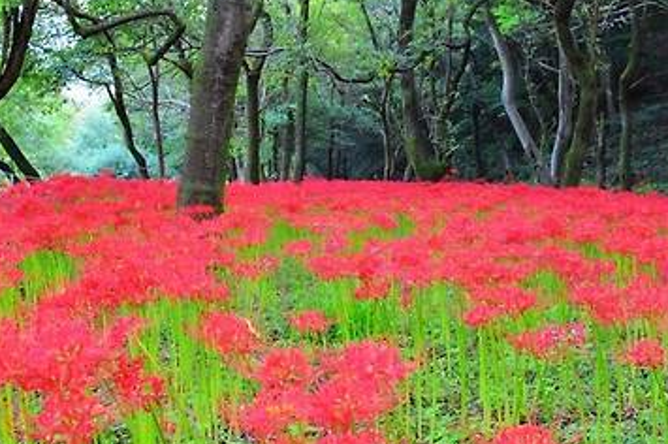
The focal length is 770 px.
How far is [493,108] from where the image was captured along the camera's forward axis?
2895cm

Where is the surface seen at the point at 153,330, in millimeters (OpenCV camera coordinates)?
(-922, 557, 3979)

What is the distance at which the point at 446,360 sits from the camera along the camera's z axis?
4.74 meters

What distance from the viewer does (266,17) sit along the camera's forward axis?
19.0m

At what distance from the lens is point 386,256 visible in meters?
4.43

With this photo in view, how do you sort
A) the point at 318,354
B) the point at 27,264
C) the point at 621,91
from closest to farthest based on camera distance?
the point at 318,354, the point at 27,264, the point at 621,91

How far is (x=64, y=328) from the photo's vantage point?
7.17ft

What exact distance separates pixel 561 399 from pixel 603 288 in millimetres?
794

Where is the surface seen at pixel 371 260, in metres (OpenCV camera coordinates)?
(0.21, 0.21, 4.20)

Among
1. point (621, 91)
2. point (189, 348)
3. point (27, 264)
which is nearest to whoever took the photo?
point (189, 348)

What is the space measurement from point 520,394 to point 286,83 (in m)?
21.4

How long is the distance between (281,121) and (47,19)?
1049cm

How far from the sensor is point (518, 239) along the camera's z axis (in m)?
5.38

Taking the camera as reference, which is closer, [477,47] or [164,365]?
[164,365]

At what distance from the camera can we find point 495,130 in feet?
100

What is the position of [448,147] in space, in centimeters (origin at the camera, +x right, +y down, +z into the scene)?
(321, -206, 2132)

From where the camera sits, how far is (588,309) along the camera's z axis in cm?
336

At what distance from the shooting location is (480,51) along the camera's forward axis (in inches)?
1143

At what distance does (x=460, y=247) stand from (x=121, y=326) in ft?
8.54

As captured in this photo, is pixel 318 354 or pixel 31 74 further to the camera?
pixel 31 74

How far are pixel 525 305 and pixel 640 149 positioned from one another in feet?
83.4

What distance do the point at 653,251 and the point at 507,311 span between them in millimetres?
2167

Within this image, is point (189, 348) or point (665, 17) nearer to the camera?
point (189, 348)
